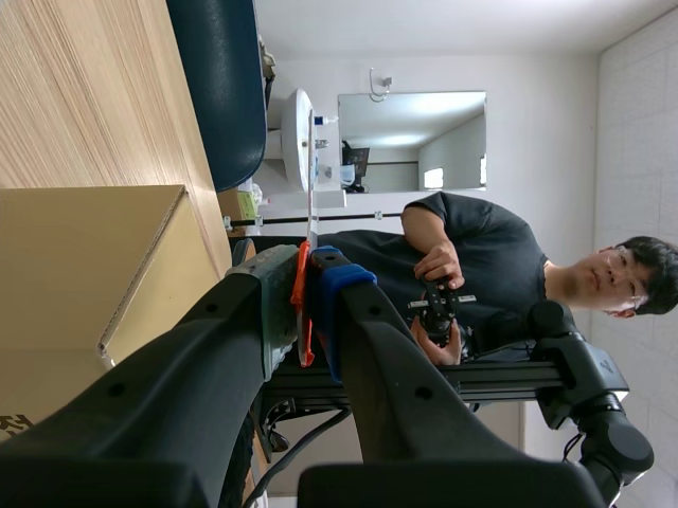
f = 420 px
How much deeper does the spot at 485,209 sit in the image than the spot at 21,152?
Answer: 2.8 feet
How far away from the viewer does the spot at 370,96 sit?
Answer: 8.6 feet
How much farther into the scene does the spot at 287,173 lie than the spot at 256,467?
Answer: 5.2 feet
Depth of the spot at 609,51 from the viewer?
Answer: 7.8 feet
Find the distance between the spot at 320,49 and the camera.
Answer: 8.1 feet
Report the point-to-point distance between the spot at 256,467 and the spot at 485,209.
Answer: 2.7 feet
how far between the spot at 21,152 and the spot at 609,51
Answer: 9.8 feet
